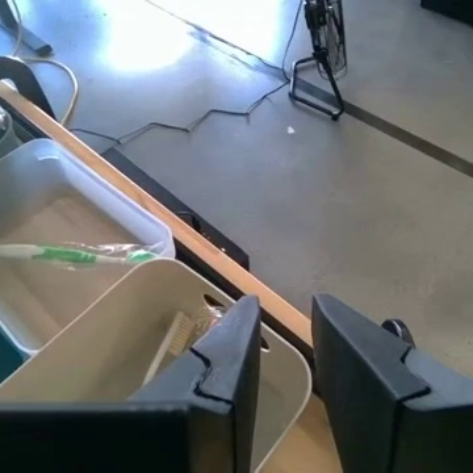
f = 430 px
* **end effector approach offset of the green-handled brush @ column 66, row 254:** 232 mm.
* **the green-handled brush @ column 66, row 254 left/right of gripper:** Left.
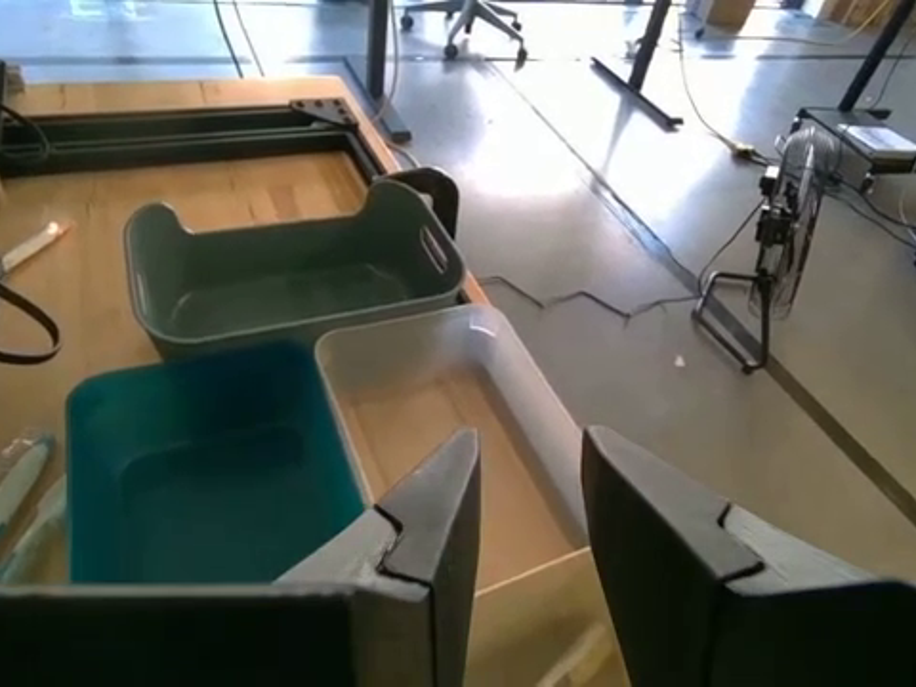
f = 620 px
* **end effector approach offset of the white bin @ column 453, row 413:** 289 mm.
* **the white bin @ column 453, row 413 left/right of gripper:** Left.
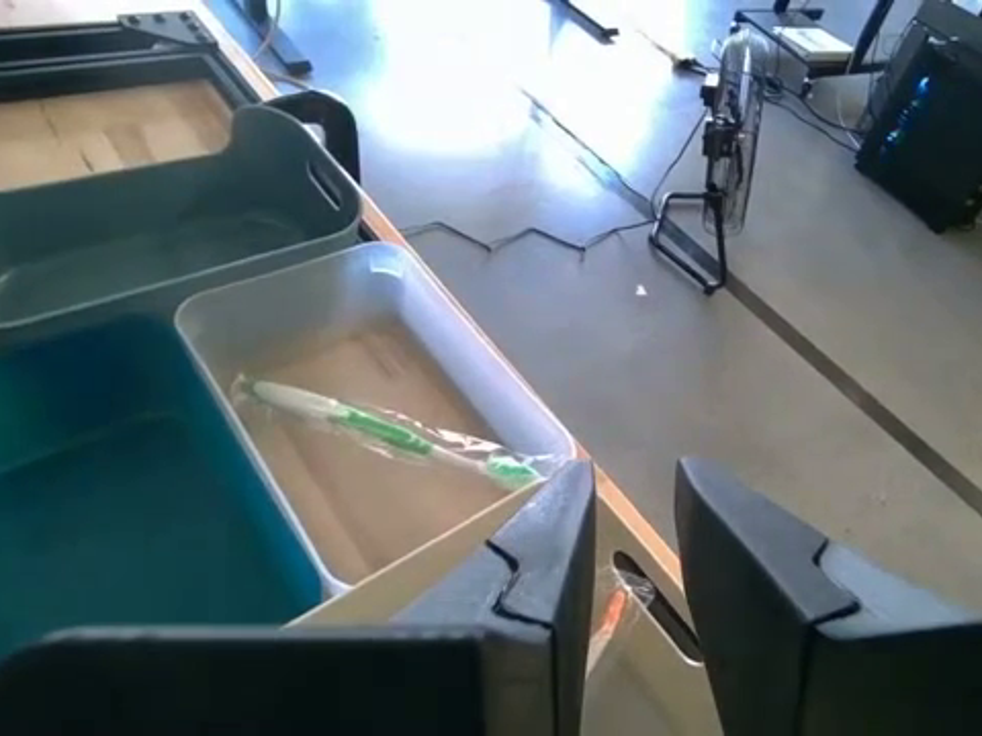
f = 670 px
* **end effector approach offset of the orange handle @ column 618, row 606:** 135 mm.
